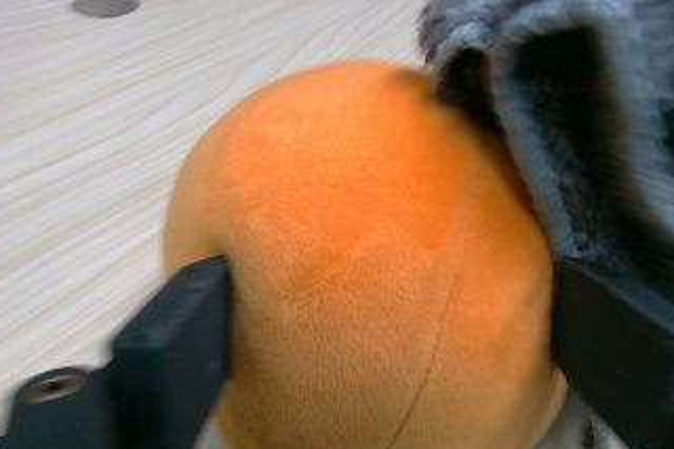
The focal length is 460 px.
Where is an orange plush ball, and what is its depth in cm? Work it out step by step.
Position in the image: (348, 190)
Edge pixels: (231, 335), (541, 232)
Span in the image = √((541 - 231)² + (335 - 232)²) = 327 px
True span ≈ 6.4 cm
Distance from the camera = focal length · true span / span in the image = 460 · 6.4 / 327 = 9.0 cm
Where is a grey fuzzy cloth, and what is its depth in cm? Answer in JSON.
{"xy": [552, 66], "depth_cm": 9.5}
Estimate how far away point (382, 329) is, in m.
0.081
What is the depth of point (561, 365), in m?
0.092
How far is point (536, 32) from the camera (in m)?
0.088
